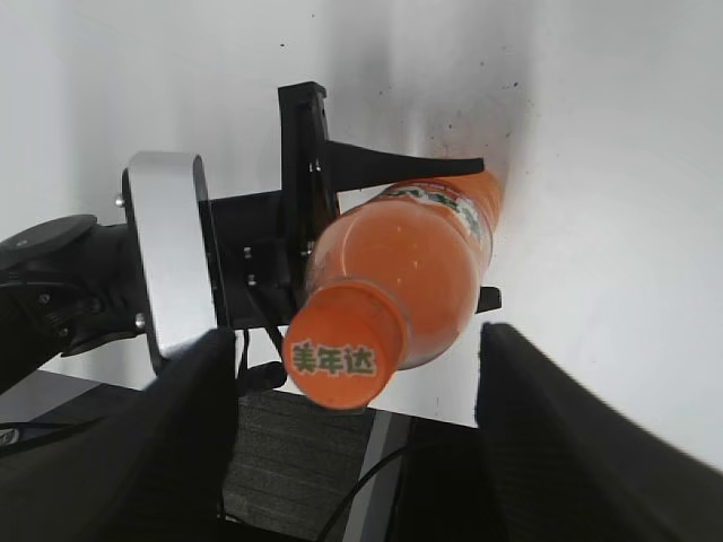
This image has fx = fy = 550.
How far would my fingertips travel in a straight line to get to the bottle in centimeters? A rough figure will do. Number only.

5

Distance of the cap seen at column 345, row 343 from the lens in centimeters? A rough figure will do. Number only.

14

